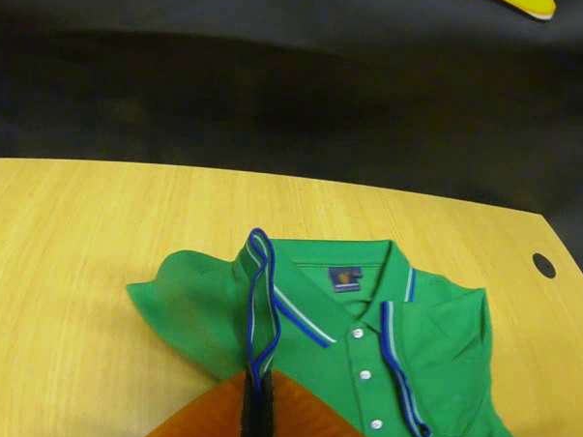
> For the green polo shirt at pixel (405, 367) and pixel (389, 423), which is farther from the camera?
The green polo shirt at pixel (405, 367).
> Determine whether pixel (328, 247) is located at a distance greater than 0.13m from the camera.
Yes.
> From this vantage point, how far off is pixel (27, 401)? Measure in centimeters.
11.6cm.
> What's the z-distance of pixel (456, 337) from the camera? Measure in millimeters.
216mm.
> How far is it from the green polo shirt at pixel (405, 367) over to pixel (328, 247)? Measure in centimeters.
12.7cm.
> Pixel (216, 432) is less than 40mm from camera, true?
No.
